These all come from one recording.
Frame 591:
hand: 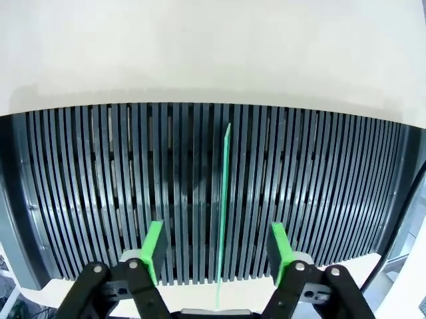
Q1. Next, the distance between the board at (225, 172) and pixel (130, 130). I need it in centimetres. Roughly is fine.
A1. 8

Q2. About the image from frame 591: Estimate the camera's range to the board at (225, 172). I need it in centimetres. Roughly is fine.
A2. 19

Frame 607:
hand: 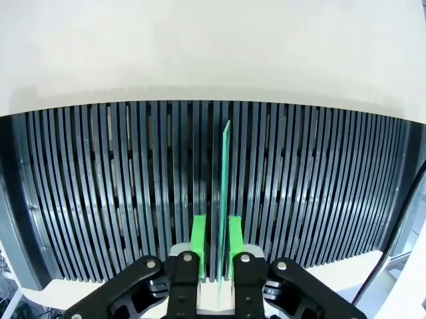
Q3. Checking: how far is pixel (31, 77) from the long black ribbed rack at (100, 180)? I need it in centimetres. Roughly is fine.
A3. 12

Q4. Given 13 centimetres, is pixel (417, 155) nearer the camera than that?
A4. no

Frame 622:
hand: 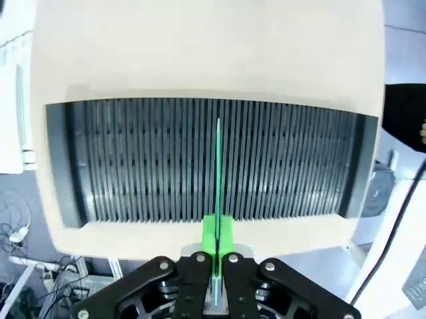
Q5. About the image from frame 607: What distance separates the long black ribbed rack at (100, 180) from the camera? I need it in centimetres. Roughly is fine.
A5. 18

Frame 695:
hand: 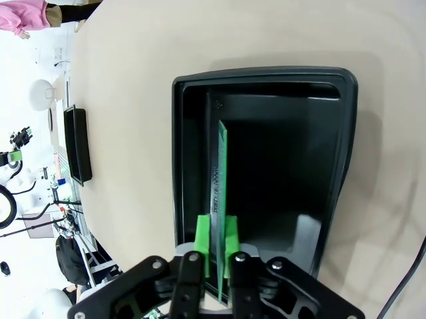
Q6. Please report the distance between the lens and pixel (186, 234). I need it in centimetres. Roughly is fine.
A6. 22

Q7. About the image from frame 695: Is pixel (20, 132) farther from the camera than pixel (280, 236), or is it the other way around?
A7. pixel (20, 132)

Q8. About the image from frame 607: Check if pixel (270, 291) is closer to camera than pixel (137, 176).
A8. yes

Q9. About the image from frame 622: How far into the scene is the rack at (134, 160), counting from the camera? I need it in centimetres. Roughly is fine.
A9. 31

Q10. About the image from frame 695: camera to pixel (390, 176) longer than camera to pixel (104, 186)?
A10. no

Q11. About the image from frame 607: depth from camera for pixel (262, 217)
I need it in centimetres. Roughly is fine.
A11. 22

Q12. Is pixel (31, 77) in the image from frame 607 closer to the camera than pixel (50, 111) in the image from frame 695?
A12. yes

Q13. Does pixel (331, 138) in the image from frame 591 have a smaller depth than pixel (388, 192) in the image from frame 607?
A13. yes

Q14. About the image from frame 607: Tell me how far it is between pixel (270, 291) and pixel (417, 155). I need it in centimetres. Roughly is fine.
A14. 25

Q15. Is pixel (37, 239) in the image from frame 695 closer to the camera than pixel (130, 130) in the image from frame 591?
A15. no

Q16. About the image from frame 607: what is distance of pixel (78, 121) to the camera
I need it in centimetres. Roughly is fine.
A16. 17

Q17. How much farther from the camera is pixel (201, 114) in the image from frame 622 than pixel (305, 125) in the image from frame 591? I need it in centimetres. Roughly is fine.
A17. 10

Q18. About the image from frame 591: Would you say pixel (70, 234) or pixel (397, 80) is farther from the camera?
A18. pixel (397, 80)

